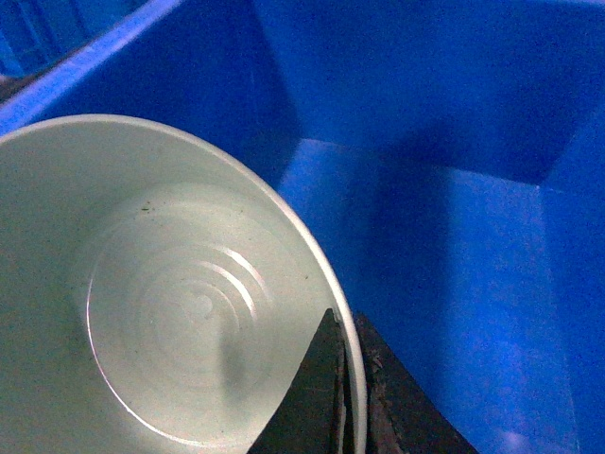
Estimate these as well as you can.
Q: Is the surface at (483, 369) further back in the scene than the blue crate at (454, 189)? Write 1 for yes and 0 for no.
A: 0
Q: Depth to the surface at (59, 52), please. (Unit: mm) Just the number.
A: 538
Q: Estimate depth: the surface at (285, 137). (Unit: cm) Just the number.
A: 42.7
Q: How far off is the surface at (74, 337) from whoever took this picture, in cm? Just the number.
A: 12.3
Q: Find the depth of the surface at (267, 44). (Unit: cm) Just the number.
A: 36.0
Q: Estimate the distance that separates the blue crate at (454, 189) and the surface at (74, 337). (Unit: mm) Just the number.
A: 356
